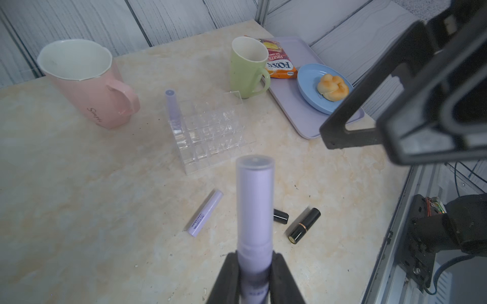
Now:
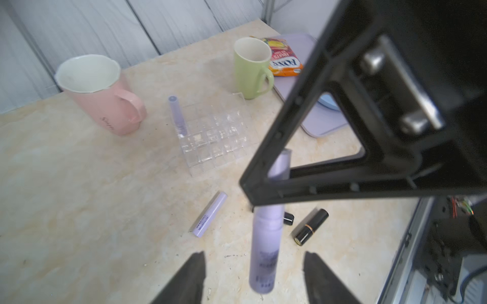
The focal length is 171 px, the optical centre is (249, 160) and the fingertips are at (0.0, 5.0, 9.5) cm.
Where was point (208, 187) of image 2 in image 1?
[203, 185]
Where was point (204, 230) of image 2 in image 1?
[200, 229]
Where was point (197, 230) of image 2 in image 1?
[192, 229]
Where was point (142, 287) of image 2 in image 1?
[133, 289]
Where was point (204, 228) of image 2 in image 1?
[199, 227]
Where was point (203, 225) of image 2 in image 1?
[198, 224]
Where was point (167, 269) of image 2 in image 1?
[160, 270]
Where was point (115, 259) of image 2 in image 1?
[102, 260]
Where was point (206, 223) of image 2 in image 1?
[202, 222]
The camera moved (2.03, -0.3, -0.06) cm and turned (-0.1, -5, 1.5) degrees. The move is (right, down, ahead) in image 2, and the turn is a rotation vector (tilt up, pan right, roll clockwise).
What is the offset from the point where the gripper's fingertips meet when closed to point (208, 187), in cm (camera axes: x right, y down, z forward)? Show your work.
Same point in image 1: (203, 185)
Lens distortion: small
Without the rotation = (203, 185) rotated by (0.1, 5, -1.5) degrees = (219, 185)
Parallax in x = 219 - 208 = 11 px
Pixels from centre = 219 - 249 = -30 px
Depth = (focal length · move right - pixels from centre · move ahead) / parallax = (171 · 2.03 - (-30) · (-0.06)) / 11 = (347.13 - 1.8) / 11 = 345.33 / 11 = 31.4 cm
Right of the camera ≈ -7.5 cm
Down from the camera ≈ 4.5 cm
From the fingertips = (right, down, depth) - fingertips = (-7.5, 4.5, 31.4) - (0.0, 5.0, 9.5) = (-7.5, -0.5, 21.9) cm
If I closed now, would that point be between the fingertips? no
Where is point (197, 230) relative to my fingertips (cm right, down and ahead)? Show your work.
Same point in image 1: (192, 229)
Lens distortion: small
Without the rotation = (192, 229) rotated by (0.1, 5, -1.5) degrees = (210, 228)
Parallax in x = 210 - 197 = 13 px
Pixels from centre = 210 - 249 = -39 px
Depth = (focal length · move right - pixels from centre · move ahead) / parallax = (171 · 2.03 - (-39) · (-0.06)) / 13 = (347.13 - 2.34) / 13 = 344.79 / 13 = 26.5 cm
Right of the camera ≈ -8.1 cm
Down from the camera ≈ 10.1 cm
From the fingertips = (right, down, depth) - fingertips = (-8.1, 10.1, 26.5) - (0.0, 5.0, 9.5) = (-8.1, 5.1, 17.0) cm
If I closed now, would that point be between the fingertips? no
